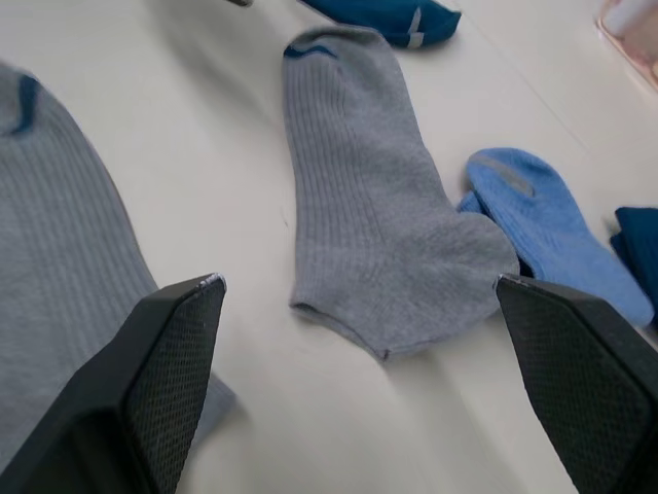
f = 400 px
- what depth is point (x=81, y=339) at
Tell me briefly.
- The camera is 5.4 inches from point (x=81, y=339).
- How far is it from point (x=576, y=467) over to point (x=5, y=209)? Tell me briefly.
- approx 7.8 inches
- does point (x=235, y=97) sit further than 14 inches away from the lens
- No
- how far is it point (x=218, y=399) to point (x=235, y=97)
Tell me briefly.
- Best guess: 6.0 inches.
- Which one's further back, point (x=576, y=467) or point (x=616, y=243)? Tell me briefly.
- Point (x=616, y=243) is further away.
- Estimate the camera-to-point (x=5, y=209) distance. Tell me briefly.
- It's about 6.1 inches away.
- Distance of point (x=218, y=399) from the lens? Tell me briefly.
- I'd estimate 5.6 inches.
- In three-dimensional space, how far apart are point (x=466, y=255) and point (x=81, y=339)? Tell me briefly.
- Around 6.4 inches.
